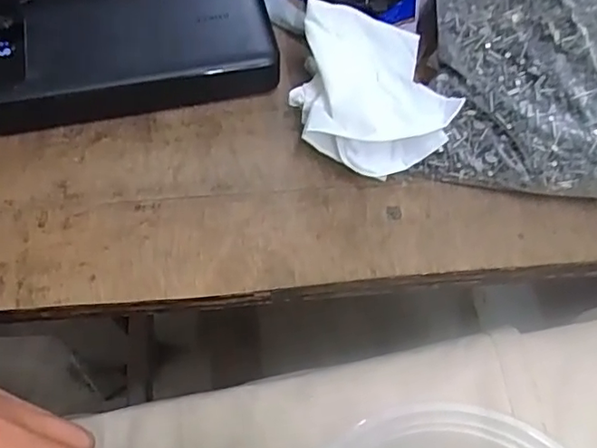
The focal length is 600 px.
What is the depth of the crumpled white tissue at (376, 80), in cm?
30.1
